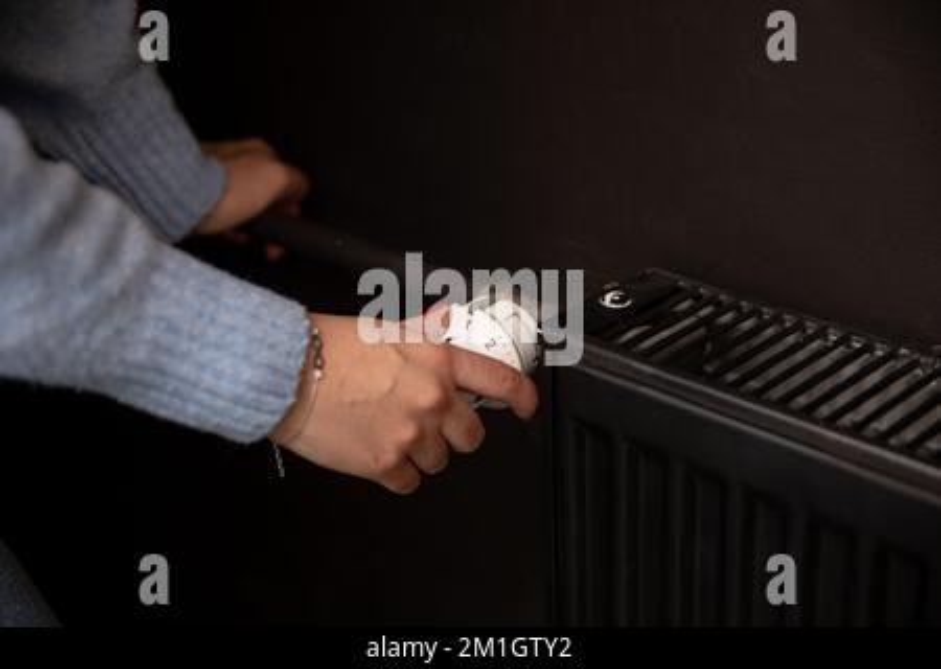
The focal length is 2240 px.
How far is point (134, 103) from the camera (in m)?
1.46
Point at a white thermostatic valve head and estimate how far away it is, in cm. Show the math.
Pixel: (496, 333)
Edge pixels: (452, 306), (538, 356)
Span in the image = sqrt((538 - 452)**2 + (356 - 306)**2) = 99 px
Actual span ~ 5.7 cm
Depth = focal length * actual span / span in the image = 2240 * 5.7 / 99 = 129.0 cm
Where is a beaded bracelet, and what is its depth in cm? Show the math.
Pixel: (306, 394)
Edge pixels: (279, 475), (318, 329)
Span in the image = sqrt((318 - 279)**2 + (475 - 329)**2) = 151 px
Actual span ~ 8.3 cm
Depth = focal length * actual span / span in the image = 2240 * 8.3 / 151 = 123.1 cm
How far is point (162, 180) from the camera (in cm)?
148.8
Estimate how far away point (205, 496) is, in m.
1.84
